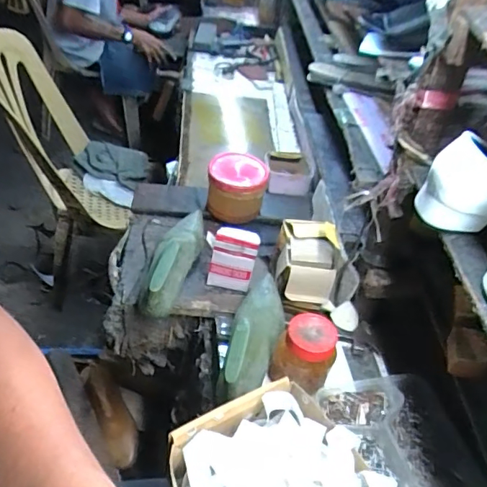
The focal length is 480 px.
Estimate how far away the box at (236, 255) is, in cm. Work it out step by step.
Endpoints: (233, 227), (233, 290)
Actual size ≈ 10.9 cm
Size in the image = 290 − 227 = 63 px
Distance = focal length × actual size / size in the image = 480 × 10.9 / 63 = 83.0 cm
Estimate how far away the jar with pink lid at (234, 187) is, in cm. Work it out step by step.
Endpoints: (237, 152), (237, 223)
Actual size ≈ 14.5 cm
Size in the image = 223 − 152 = 71 px
Distance = focal length × actual size / size in the image = 480 × 14.5 / 71 = 98.0 cm
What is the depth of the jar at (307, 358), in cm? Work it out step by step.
Endpoints: (320, 314), (295, 383)
Actual size ≈ 10.5 cm
Size in the image = √((320 − 295)² + (383 − 314)²) = 73 px
Distance = focal length × actual size / size in the image = 480 × 10.5 / 73 = 69.0 cm
